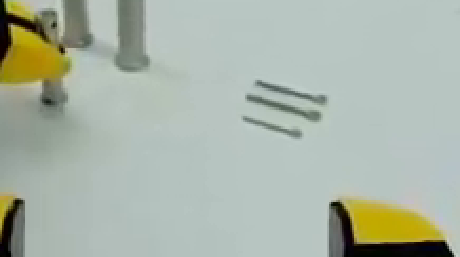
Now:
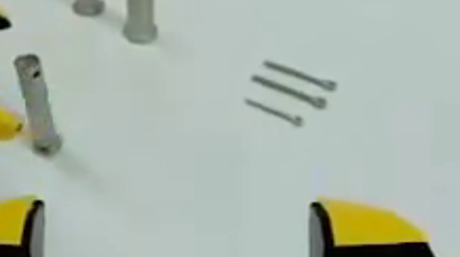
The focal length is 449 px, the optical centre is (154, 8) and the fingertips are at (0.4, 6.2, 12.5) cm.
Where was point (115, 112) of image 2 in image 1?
[114, 134]
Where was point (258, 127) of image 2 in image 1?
[256, 141]
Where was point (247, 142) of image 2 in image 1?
[246, 156]
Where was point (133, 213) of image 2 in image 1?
[142, 226]
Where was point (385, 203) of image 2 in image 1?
[401, 202]
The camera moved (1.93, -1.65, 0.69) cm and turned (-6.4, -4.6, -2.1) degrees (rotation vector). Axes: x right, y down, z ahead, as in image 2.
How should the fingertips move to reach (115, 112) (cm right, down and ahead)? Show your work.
In image 1: (114, 134)
Lens distortion: small
Without the rotation = (114, 134) rotated by (6.4, 4.6, 2.1) degrees = (147, 80)
Shift in x = 147 − 115 = 32 px
Pixels from centre = 147 − 154 = -7 px
Depth = (focal length × move right − pixels from centre × move ahead) ÷ shift = (449 × 1.93 − (-7) × 0.69) ÷ 32 = (866.57 − (-4.83)) ÷ 32 = 871.4 ÷ 32 = 27.2 cm
Right of the camera ≈ -2.4 cm
Down from the camera ≈ 6.5 cm
Offset = (right, down, depth) − fingertips = (-2.4, 6.5, 27.2) − (0.4, 6.2, 12.5) = (-2.8, 0.3, 14.7) cm
Between the fingers? no
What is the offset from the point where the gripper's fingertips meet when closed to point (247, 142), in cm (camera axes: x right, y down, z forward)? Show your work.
In image 1: (246, 156)
Lens distortion: large, but it has little effect on this depth
Without the rotation = (246, 156) rotated by (6.4, 4.6, 2.1) degrees = (276, 108)
Shift in y = 108 − 142 = -34 px
Pixels from centre = 108 − 8 = 100 px
Depth = (focal length × move down − pixels from centre × move ahead) ÷ shift = (449 × (-1.65) − 100 × 0.69) ÷ (-34) = (-740.85 − 69) ÷ (-34) = -809.85 ÷ (-34) = 23.8 cm
Right of the camera ≈ 5.2 cm
Down from the camera ≈ 7.5 cm
Offset = (right, down, depth) − fingertips = (5.2, 7.5, 23.8) − (0.4, 6.2, 12.5) = (4.8, 1.3, 11.3) cm
Between the fingers? no
